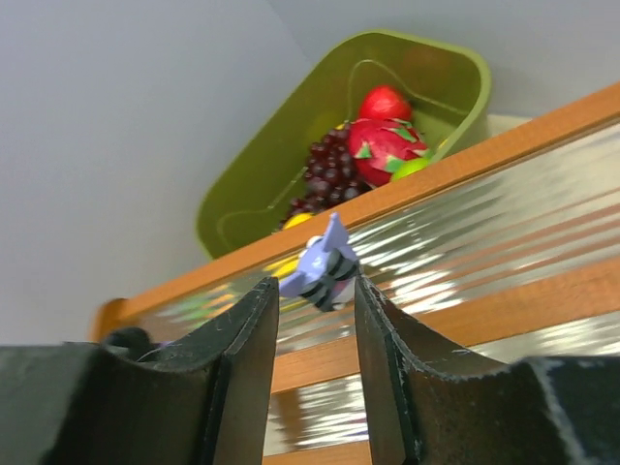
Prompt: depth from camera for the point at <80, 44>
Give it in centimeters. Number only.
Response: 45.2

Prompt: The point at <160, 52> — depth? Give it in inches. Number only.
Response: 20.3

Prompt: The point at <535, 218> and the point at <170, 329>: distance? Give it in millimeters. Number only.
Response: 252

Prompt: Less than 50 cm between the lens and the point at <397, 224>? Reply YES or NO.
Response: YES

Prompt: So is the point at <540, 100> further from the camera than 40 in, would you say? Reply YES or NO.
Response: NO

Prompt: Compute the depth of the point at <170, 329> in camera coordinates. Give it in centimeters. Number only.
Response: 28.6

